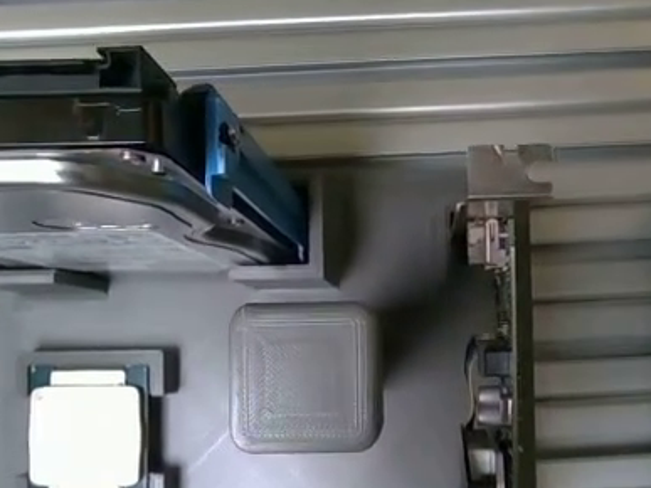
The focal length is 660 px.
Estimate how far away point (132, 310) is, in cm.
26.5
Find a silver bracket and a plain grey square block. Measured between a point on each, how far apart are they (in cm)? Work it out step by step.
Silver bracket: at (508, 179), depth ≈ 14.7 cm
Plain grey square block: at (303, 377), depth ≈ 12.5 cm
Gap in the image plane ≈ 5.9 cm
Depth gap = 14.7 − 12.5 = 2.2 cm
Distance = √(gap in the image plane² + depth gap²) = √(5.9² + 2.2²) = 6.3 cm
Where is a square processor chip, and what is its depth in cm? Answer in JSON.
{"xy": [84, 433], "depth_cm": 24.9}
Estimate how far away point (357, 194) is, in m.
0.27
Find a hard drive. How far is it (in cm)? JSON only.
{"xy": [49, 189], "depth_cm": 12.6}
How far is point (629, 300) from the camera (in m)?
0.27
